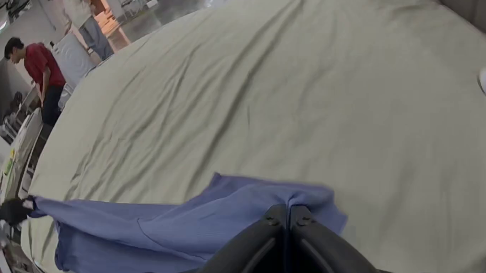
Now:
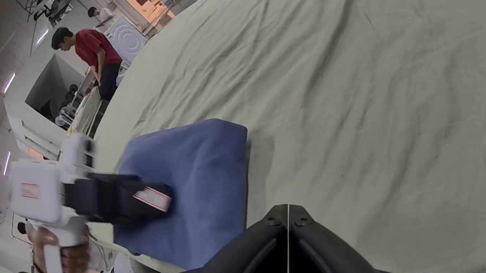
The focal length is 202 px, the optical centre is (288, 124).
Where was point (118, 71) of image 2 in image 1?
[60, 94]
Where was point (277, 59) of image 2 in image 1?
[174, 151]
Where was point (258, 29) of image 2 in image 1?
[168, 110]
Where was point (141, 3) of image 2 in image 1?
[96, 13]
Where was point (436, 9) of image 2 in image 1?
[313, 111]
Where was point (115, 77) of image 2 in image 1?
[57, 101]
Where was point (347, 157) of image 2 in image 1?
hidden
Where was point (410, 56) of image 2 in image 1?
[268, 168]
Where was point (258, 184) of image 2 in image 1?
hidden
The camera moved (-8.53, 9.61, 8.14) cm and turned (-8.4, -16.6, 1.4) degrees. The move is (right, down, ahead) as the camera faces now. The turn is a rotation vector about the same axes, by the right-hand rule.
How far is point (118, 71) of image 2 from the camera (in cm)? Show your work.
In image 1: (60, 94)
Lens distortion: too large to triangulate
Estimated depth ≈ 151.4 cm
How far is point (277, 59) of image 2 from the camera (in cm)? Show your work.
In image 1: (174, 151)
Lens distortion: too large to triangulate
Estimated depth ≈ 28.7 cm
